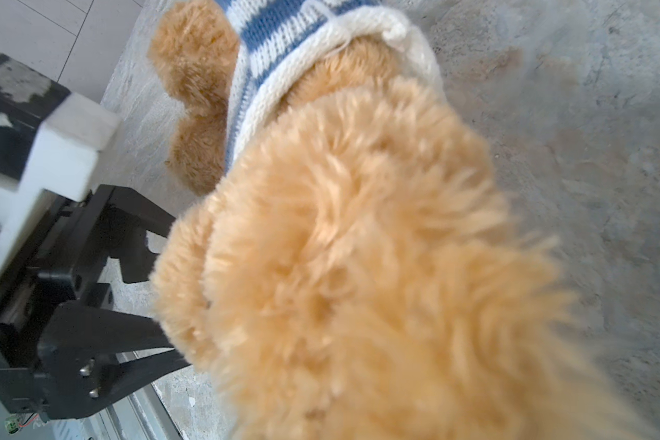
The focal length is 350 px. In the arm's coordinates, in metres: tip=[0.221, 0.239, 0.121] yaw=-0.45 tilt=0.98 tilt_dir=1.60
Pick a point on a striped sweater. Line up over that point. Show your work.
Striped sweater: pixel (299, 0)
Spot straight below the gripper: (437, 389)
Error right in the image ≈ 0.012 m (measured in the arm's xy plane; from this camera angle, the point appears left of the landing spot)
Error up in the image ≈ 0.111 m
Image right, in the arm's axes = (cos(yaw), sin(yaw)) = (cos(-0.45), sin(-0.45)) = (0.900, -0.435)
Image up, in the arm's axes = (-sin(yaw), cos(yaw)) = (0.435, 0.900)
Move = error right × image right + error up × image up = 0.012 × (0.900, -0.435) + 0.111 × (0.435, 0.900) = (0.059, 0.095) m
Goal = tip + move = (0.221, 0.239) + (0.059, 0.095) = (0.280, 0.334) m
Distance to move = √(0.059² + 0.095²) = 0.112 m
Already lined up (within 0.02 m)? 0.112 ≥ 0.02, so no
